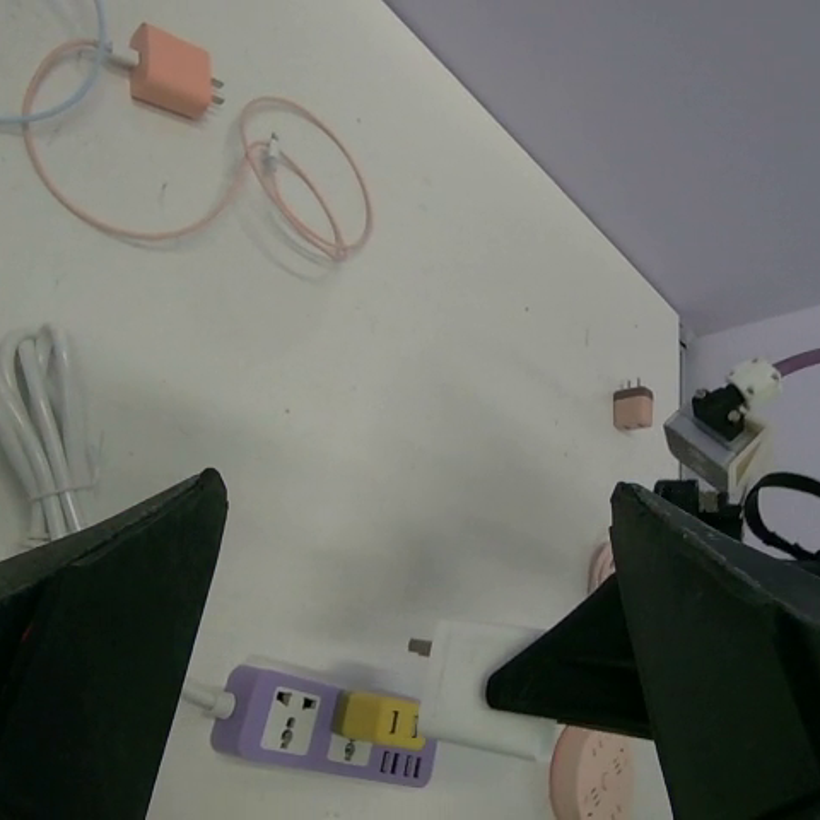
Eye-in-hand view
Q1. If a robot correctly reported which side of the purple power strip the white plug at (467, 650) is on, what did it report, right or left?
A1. right

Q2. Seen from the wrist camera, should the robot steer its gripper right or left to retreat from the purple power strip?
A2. right

